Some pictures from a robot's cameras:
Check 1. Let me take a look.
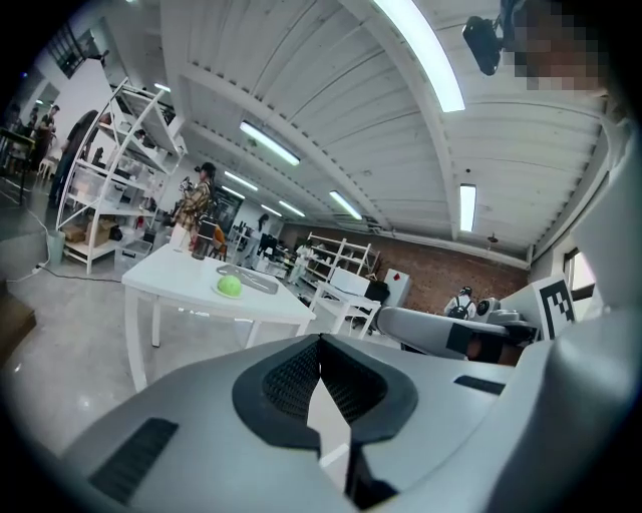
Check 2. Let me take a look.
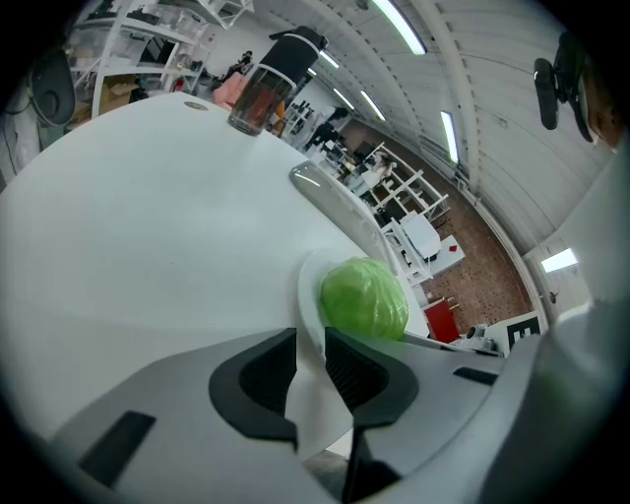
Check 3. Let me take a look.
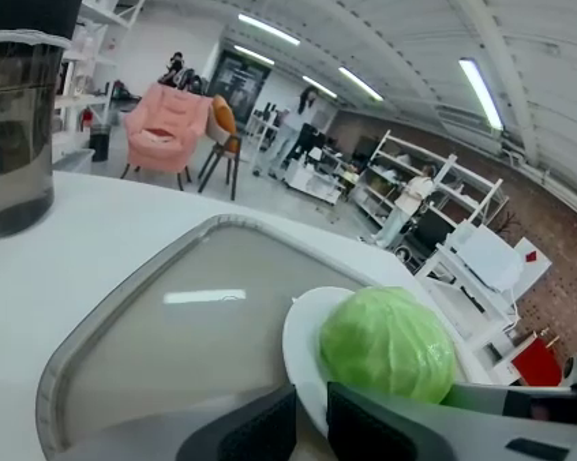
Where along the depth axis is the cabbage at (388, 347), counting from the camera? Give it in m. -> About 0.10 m
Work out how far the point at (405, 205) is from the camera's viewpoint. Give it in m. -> About 2.92 m
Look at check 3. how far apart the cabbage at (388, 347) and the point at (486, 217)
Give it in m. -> About 4.04 m
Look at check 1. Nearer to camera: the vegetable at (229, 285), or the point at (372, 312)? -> The vegetable at (229, 285)
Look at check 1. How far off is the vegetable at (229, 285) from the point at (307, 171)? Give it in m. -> About 3.64 m
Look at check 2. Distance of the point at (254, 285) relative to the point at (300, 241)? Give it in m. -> About 0.09 m
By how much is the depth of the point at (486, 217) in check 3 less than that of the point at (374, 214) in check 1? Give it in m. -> 1.24 m
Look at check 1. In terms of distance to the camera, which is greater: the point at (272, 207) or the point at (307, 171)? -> The point at (272, 207)
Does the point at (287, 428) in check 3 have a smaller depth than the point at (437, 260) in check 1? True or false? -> True
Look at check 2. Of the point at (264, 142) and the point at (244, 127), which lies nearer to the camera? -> The point at (244, 127)
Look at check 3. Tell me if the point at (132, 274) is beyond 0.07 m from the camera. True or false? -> True
